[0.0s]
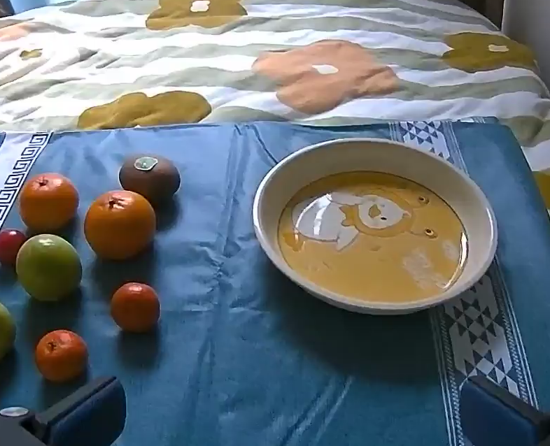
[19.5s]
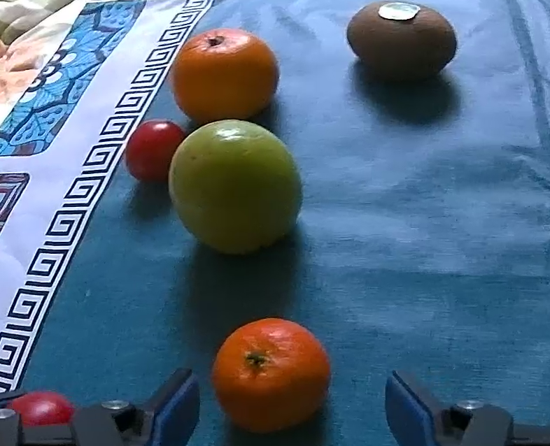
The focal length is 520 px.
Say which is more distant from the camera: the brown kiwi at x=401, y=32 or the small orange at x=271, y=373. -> the brown kiwi
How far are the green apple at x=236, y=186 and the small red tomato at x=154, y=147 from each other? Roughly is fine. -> 8 cm
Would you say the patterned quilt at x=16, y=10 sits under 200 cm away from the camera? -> yes
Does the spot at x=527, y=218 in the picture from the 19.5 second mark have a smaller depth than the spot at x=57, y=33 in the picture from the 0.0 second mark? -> yes
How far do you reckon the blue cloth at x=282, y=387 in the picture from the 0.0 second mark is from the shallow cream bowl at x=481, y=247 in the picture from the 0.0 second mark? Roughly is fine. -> 20 cm
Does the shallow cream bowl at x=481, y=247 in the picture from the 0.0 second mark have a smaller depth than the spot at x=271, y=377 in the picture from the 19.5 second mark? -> no
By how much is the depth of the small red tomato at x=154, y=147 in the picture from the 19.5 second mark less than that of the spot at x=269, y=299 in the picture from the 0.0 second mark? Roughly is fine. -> 14 cm
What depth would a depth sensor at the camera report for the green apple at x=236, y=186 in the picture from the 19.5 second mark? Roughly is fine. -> 20 cm
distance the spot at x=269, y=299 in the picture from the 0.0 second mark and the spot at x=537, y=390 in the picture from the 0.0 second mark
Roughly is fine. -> 21 cm
